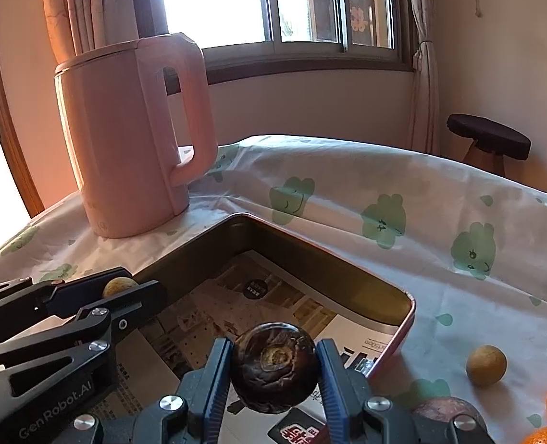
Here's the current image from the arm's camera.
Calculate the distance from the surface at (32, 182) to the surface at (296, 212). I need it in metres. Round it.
Approximately 0.95 metres.
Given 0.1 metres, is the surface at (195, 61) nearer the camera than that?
No
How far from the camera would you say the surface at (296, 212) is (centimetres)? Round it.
That's 29 centimetres.
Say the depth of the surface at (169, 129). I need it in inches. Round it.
Roughly 12 inches.
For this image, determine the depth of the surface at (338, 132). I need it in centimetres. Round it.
Around 157 centimetres.
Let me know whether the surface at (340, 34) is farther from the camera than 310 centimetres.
No
